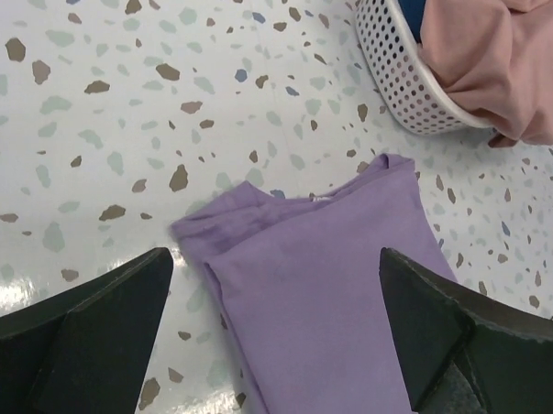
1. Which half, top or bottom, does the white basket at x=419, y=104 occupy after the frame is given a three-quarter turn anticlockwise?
bottom
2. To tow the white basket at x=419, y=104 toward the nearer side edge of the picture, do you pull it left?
no
